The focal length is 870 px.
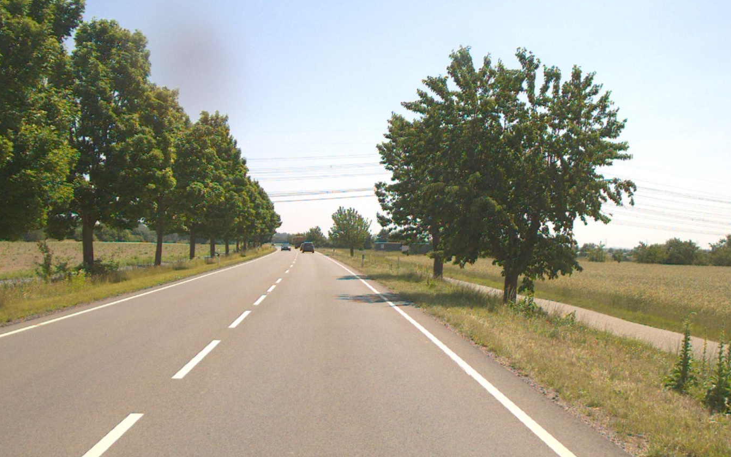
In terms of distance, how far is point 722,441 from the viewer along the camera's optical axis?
266 inches

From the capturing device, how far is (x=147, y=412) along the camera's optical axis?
25.6ft

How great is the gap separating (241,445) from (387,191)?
3754cm

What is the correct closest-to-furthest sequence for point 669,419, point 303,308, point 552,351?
point 669,419
point 552,351
point 303,308

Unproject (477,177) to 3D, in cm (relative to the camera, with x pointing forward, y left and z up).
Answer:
(2629, -340, 147)

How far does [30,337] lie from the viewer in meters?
13.5

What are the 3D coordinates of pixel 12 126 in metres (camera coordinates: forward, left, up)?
(18.39, 7.54, 2.08)

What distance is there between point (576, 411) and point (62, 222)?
2920 cm

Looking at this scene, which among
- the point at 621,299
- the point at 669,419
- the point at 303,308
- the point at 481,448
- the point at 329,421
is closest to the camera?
the point at 481,448

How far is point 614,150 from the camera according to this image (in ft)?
81.9

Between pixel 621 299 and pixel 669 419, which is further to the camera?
pixel 621 299

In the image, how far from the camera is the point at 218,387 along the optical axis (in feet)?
30.2

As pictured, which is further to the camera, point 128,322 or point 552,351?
point 128,322

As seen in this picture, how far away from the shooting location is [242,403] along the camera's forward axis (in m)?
8.23

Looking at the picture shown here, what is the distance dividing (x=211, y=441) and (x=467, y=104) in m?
20.0

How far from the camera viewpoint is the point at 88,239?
116 feet

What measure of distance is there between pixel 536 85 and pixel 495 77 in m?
1.28

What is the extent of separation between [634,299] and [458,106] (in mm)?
11914

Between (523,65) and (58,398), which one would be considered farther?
(523,65)

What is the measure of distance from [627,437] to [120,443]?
160 inches

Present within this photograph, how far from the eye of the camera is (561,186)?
25.8 m

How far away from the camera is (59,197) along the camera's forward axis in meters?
19.8

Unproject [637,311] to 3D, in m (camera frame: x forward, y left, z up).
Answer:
(32.91, -10.29, -2.98)
